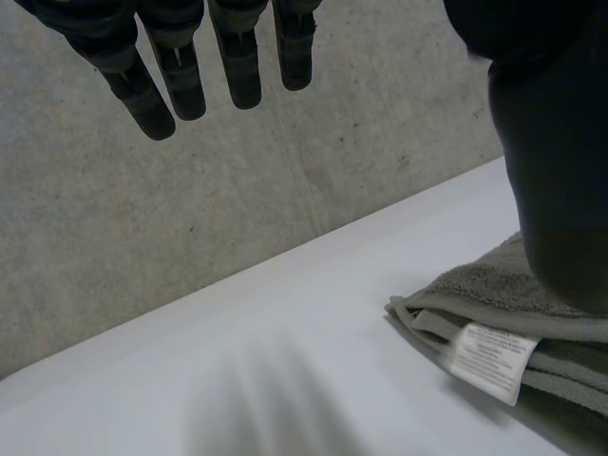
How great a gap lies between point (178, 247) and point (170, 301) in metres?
0.092

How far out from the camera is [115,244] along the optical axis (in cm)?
58.7

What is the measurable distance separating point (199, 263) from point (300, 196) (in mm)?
213

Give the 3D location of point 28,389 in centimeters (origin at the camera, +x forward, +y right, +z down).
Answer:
(47.6, -35.7, 20.4)

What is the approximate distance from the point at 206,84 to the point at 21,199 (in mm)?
325

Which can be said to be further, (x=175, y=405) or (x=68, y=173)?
(x=68, y=173)

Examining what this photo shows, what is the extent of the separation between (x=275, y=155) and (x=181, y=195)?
172 mm

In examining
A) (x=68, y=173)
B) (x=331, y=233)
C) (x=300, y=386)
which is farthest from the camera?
(x=331, y=233)

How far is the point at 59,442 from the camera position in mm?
332

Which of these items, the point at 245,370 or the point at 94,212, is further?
the point at 94,212

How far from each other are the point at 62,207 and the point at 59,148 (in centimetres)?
8.7

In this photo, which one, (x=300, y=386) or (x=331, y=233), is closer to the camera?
(x=300, y=386)

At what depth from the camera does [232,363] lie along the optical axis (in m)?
0.364

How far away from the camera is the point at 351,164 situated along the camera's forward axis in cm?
70.1

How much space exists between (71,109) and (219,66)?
232mm

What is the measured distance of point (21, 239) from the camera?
0.546 meters

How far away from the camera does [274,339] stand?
14.99 inches

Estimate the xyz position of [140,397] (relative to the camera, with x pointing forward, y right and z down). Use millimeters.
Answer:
(361, -161, 163)

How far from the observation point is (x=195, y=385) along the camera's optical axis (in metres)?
0.347

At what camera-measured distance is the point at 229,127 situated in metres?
0.623

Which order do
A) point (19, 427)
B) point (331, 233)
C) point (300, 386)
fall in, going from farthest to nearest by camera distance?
point (331, 233) > point (19, 427) > point (300, 386)

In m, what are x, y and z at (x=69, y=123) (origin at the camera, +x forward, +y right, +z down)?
(0.549, -0.349, -0.159)

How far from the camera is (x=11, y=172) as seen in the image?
20.97 inches
